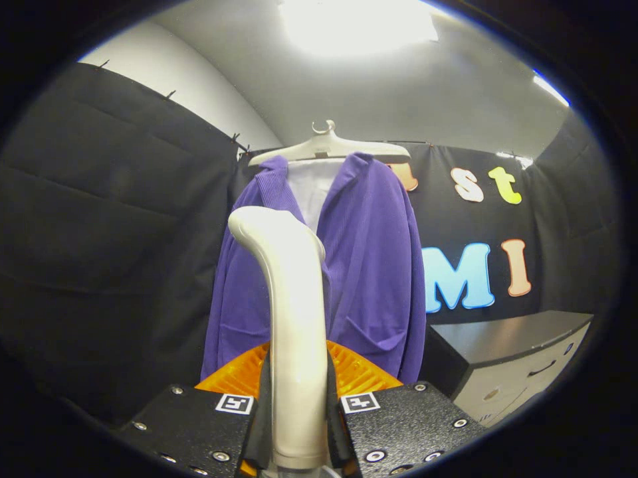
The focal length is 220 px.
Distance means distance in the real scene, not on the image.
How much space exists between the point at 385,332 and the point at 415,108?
2752 millimetres

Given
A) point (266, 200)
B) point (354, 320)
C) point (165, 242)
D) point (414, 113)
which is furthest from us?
point (414, 113)

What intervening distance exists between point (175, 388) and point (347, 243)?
0.318 metres

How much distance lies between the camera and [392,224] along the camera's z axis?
351 mm

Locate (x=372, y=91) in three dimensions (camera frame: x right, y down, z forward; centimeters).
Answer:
(64.3, -186.0, 181.9)

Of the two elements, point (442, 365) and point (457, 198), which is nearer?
point (442, 365)

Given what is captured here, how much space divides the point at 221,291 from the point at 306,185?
11.34 inches

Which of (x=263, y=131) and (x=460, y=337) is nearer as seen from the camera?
(x=460, y=337)

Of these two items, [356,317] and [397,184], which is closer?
[356,317]

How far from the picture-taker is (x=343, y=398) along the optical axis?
0.208 feet

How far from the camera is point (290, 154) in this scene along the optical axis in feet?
1.588

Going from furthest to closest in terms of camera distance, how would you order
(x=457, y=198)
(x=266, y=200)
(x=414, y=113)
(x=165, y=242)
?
1. (x=414, y=113)
2. (x=457, y=198)
3. (x=165, y=242)
4. (x=266, y=200)

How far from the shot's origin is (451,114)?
1.828 m

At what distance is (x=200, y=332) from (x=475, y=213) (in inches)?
53.89

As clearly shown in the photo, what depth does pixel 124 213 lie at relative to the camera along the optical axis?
1.769ft

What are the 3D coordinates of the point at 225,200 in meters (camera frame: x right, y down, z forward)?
(-0.483, -0.235, 1.051)

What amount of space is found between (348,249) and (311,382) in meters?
0.266

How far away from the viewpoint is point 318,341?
0.359 feet

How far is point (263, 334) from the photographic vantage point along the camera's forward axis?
12.32 inches

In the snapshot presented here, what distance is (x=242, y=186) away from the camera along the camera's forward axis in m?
1.071

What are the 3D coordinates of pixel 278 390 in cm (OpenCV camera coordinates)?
(-1.9, 9.1, 8.6)

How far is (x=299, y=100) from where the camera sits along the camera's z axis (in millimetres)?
2086

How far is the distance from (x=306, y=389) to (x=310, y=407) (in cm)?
1.2
